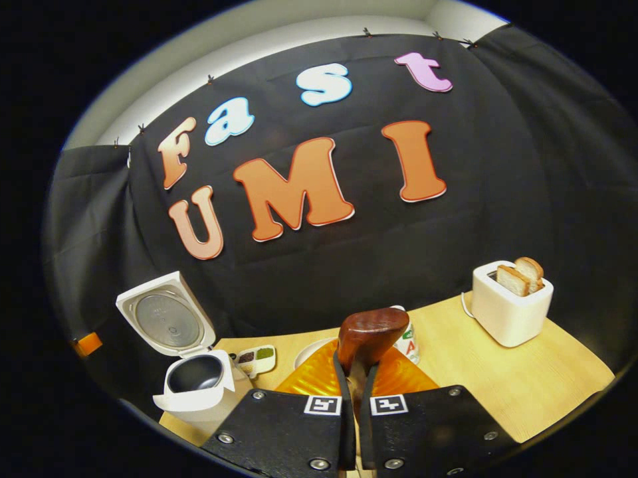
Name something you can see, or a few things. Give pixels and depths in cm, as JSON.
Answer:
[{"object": "spoon", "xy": [370, 335], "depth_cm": 7.7}]

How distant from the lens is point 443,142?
544 millimetres

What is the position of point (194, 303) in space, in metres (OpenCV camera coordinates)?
(-0.305, 0.167, 0.427)

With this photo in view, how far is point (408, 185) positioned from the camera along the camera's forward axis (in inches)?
23.88

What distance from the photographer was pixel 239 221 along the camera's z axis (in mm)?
742

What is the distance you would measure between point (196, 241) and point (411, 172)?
0.879 metres

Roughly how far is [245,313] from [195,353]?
0.421m

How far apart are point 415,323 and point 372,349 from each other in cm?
57.3

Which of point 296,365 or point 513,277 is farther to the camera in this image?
point 296,365

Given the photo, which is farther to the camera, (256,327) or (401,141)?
(256,327)

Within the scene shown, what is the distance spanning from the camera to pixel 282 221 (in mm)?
710

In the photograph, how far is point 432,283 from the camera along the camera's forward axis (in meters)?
0.662

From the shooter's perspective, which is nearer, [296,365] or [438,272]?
[296,365]

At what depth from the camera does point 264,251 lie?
751 mm

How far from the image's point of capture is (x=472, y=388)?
22.7 centimetres

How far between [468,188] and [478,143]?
0.661ft

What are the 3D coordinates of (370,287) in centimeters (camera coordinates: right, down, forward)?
(17.6, 19.0, 70.8)

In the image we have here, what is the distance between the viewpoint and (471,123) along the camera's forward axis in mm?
496
